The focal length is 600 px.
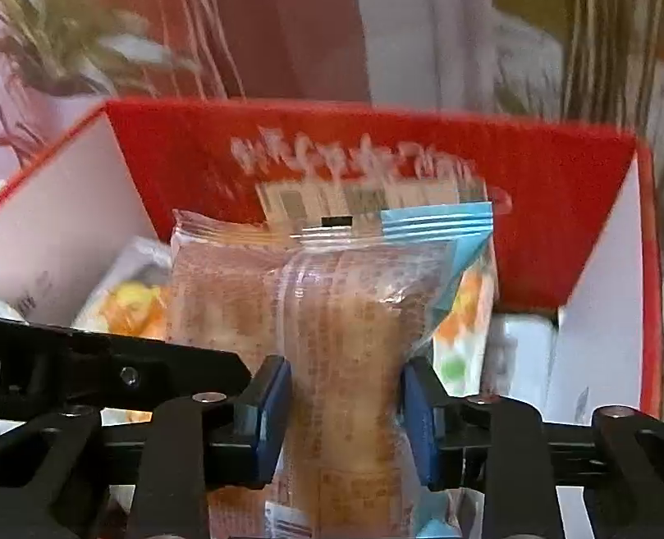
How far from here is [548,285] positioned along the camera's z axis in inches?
12.12

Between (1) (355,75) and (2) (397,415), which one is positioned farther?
(1) (355,75)

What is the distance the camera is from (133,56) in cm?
48.7

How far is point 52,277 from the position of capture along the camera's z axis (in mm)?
325

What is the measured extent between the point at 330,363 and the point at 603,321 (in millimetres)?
135

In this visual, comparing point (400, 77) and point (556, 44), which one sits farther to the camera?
point (400, 77)

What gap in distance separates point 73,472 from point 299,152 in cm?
25.7

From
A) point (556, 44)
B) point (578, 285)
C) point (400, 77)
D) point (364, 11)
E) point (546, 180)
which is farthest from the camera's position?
point (400, 77)

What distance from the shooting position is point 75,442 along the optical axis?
8.0 centimetres

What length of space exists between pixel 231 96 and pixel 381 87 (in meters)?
0.129

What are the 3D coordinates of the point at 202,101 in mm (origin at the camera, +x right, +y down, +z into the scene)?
(-72, -91, 322)

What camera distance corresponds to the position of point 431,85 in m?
0.430

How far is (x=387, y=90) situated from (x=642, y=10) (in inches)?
7.77

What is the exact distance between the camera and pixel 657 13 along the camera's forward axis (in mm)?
318

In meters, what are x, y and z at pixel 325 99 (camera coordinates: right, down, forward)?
(-0.006, -0.133, 0.469)

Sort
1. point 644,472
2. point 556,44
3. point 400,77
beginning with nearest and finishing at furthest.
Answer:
point 644,472, point 556,44, point 400,77

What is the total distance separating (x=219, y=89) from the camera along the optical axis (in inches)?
19.11

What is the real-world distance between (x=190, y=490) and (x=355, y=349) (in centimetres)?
7.6

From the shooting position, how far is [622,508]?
68mm

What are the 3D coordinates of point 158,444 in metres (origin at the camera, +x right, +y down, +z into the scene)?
(-0.025, 0.025, 0.083)

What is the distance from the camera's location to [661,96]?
357 mm

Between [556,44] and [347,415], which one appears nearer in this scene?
[347,415]

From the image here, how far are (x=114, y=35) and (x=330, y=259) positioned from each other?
0.424 meters
